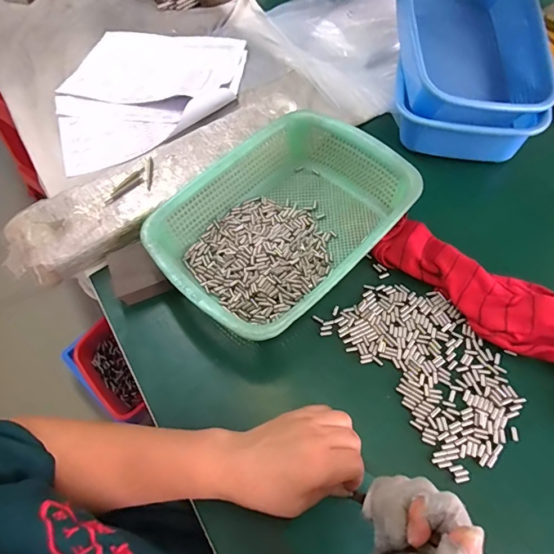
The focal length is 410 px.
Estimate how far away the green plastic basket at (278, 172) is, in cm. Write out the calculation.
Edges: (194, 304), (366, 133)
Physical size ≈ 29.9 cm
Size in the image = √((366 − 194)² + (304 − 133)²) = 243 px
Distance = focal length × physical size / size in the image = 410 × 29.9 / 243 = 50.4 cm
